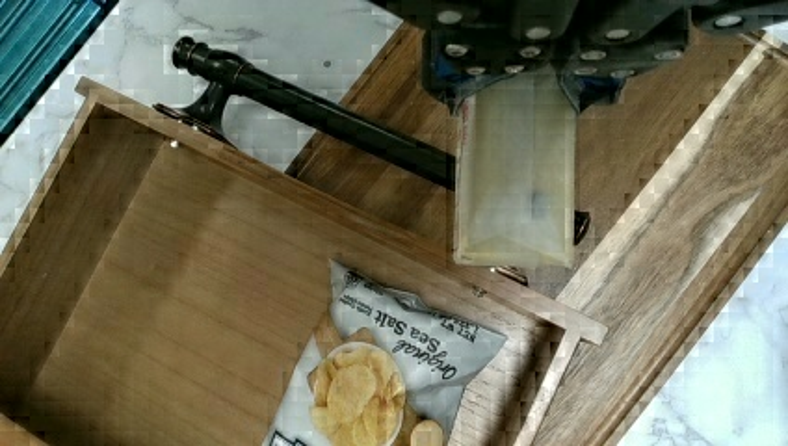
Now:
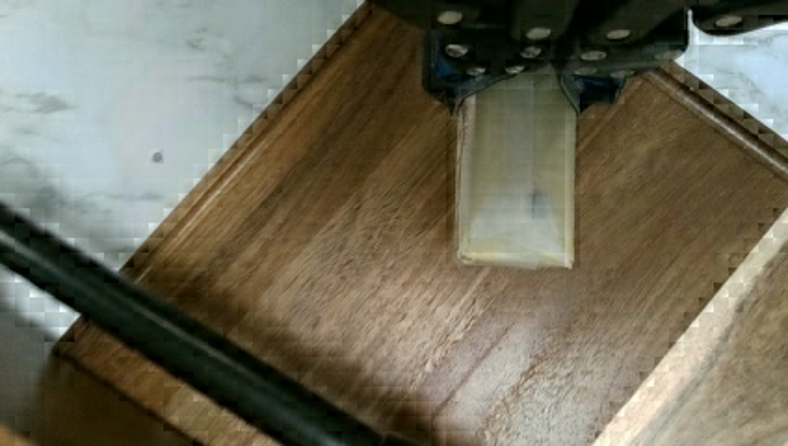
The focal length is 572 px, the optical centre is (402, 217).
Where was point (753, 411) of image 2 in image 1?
[725, 184]
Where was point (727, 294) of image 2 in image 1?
[706, 116]
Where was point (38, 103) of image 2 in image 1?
[240, 34]
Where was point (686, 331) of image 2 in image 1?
[681, 140]
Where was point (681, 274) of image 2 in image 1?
[676, 106]
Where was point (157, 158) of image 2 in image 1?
[327, 65]
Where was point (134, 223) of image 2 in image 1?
hidden
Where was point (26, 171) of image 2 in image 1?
hidden
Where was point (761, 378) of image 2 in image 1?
[729, 164]
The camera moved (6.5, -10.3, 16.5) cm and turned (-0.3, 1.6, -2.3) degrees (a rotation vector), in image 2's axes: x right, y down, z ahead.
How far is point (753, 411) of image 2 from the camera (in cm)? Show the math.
In image 1: (725, 184)
Lens distortion: small
Without the rotation = (725, 184) rotated by (0.3, -1.6, 2.3) degrees = (705, 194)
Disparity in y = 194 − 411 = -217 px
Pixels from centre = 194 − 217 = -23 px
Depth = (focal length × move down − pixels from centre × move ahead) / disparity = (572 × (-10.3) − (-23) × 16.5) / (-217) = (-5891.6 − (-379.5)) / (-217) = -5512.1 / (-217) = 25.4 cm
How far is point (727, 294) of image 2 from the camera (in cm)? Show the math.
In image 1: (706, 116)
Lens distortion: small
Without the rotation = (706, 116) rotated by (0.3, -1.6, 2.3) degrees = (690, 126)
Disparity in y = 126 − 294 = -168 px
Pixels from centre = 126 − 217 = -91 px
Depth = (focal length × move down − pixels from centre × move ahead) / disparity = (572 × (-10.3) − (-91) × 16.5) / (-168) = (-5891.6 − (-1501.5)) / (-168) = -4390.1 / (-168) = 26.1 cm
